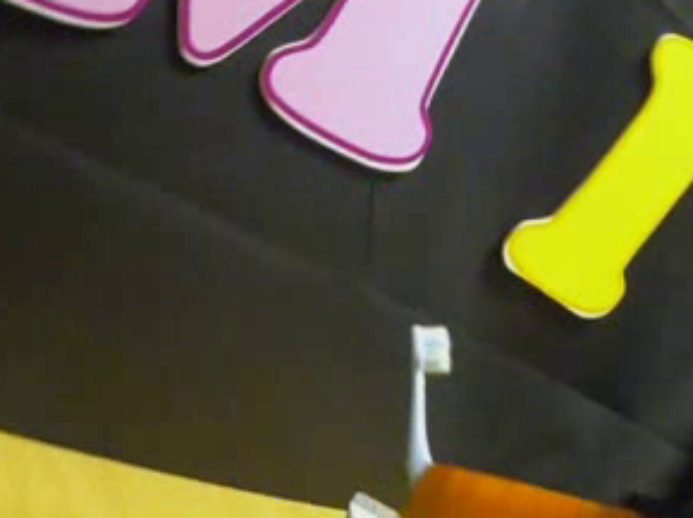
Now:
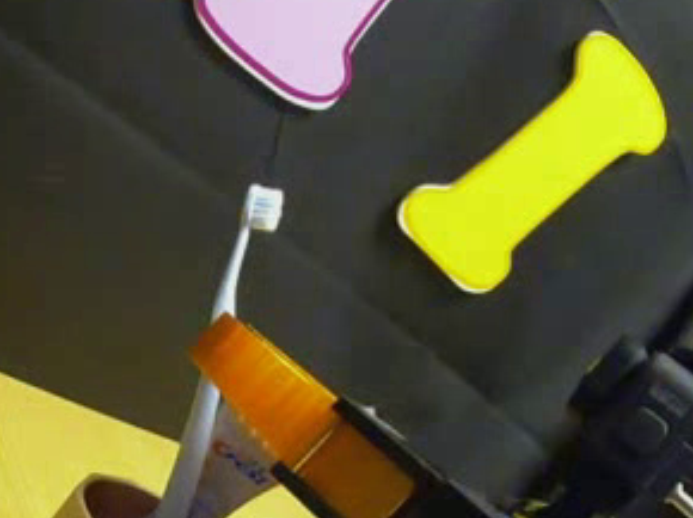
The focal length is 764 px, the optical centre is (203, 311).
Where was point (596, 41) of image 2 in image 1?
[667, 45]
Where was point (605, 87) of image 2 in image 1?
[686, 89]
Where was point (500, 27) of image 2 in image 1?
[569, 49]
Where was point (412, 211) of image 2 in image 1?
[517, 249]
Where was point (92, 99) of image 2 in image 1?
[183, 198]
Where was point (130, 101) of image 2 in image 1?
[221, 194]
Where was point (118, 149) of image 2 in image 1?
[219, 242]
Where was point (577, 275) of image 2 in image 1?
out of view
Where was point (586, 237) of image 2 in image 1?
out of view
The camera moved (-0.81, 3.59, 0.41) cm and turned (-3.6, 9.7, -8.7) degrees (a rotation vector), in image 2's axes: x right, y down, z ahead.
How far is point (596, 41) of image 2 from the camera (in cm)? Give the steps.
Same point in image 1: (667, 45)
Lens distortion: too large to triangulate
Depth by eye: about 60.3 cm
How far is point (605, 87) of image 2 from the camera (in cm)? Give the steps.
Same point in image 1: (686, 89)
Lens distortion: too large to triangulate
Depth by eye: about 63.5 cm
